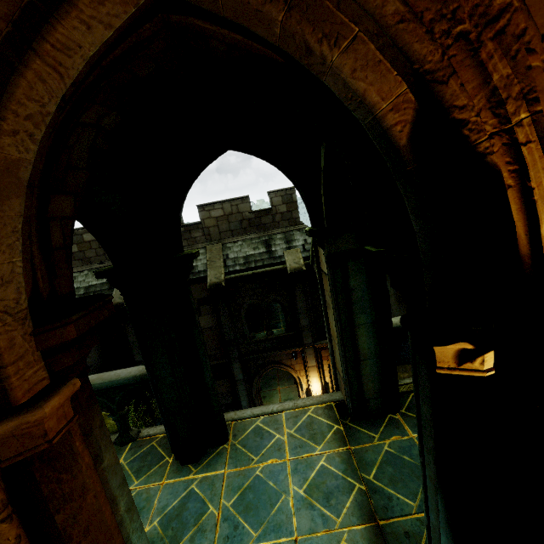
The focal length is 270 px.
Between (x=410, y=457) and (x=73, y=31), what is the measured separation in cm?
512

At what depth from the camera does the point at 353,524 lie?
313 cm

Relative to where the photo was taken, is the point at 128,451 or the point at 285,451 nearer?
the point at 285,451

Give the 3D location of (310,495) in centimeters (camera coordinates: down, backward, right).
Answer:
(289, -353, 50)

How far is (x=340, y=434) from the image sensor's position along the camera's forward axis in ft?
14.2

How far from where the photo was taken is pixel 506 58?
797 millimetres

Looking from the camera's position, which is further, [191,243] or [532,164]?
[191,243]

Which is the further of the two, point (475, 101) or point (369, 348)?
point (369, 348)

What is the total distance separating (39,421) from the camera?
116 centimetres

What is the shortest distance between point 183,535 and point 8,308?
3762 mm

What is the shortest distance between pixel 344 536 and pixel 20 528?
10.5 ft

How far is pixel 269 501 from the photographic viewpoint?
3.55 meters

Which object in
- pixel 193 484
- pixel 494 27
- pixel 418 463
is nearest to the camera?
pixel 494 27

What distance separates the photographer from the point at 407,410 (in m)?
4.55

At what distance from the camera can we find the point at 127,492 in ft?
6.23

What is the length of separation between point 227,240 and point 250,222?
1.49m

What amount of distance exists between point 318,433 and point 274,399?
50.3 feet

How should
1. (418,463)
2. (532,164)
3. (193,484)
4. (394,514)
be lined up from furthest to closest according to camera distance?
1. (193,484)
2. (418,463)
3. (394,514)
4. (532,164)

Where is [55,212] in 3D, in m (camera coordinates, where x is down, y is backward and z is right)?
(-0.35, -1.60, -1.27)

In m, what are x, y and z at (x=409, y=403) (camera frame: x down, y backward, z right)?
(2.27, -4.71, 2.38)

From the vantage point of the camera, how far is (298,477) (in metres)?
3.79

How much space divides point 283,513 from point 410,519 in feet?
4.81

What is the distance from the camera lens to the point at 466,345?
110 cm
